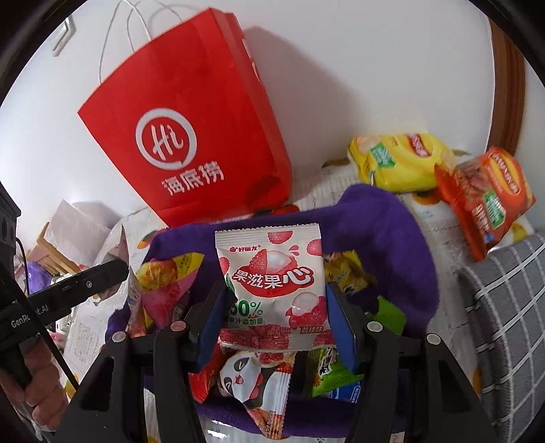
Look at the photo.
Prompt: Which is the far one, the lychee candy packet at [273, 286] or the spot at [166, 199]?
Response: The spot at [166, 199]

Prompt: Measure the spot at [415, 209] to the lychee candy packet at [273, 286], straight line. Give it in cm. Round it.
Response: 22 centimeters

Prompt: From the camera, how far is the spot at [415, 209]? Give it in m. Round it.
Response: 0.23 meters

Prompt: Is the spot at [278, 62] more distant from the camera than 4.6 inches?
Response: Yes

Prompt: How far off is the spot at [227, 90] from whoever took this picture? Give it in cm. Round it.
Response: 17 centimeters

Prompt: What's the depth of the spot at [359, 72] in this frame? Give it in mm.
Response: 225 millimeters

